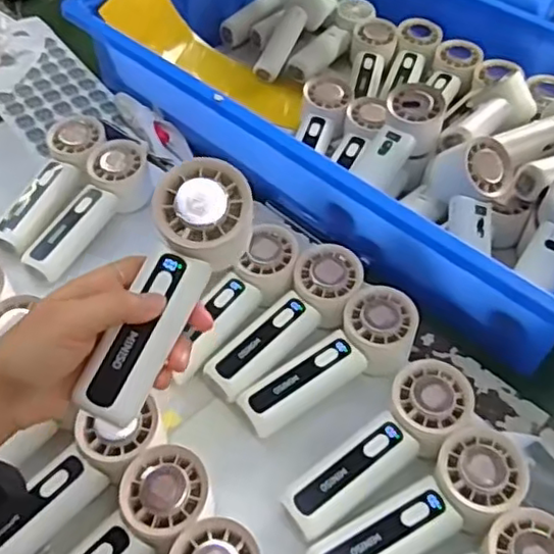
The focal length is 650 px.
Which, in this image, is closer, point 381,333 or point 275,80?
point 381,333

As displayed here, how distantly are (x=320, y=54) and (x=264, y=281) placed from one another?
416mm

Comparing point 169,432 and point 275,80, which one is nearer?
point 169,432

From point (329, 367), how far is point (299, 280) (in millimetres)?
79

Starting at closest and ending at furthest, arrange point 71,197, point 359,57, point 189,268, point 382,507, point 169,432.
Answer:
point 189,268 < point 382,507 < point 169,432 < point 71,197 < point 359,57

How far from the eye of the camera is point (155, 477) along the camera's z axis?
1.439ft

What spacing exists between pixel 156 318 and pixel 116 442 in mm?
135

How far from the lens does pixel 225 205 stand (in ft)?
1.232

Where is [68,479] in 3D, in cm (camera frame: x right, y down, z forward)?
(-14.0, 13.5, 45.0)

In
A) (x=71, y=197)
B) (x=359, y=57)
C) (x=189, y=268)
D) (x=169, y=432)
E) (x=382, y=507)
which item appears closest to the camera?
(x=189, y=268)

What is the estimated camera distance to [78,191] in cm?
63.2

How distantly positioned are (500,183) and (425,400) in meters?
0.234

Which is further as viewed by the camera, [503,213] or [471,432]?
[503,213]

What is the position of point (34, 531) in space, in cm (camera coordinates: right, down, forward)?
(-16.0, 16.5, 44.1)

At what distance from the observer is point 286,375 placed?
51.3 cm

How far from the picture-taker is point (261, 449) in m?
0.514

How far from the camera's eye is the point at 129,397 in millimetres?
359

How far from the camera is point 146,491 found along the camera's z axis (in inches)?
17.12

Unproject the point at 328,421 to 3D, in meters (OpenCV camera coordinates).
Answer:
(0.039, 0.111, 0.523)

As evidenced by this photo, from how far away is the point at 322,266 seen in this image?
554 mm

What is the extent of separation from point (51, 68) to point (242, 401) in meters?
0.544

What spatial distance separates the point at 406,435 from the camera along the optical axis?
0.482m

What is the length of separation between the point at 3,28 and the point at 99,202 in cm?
42.7
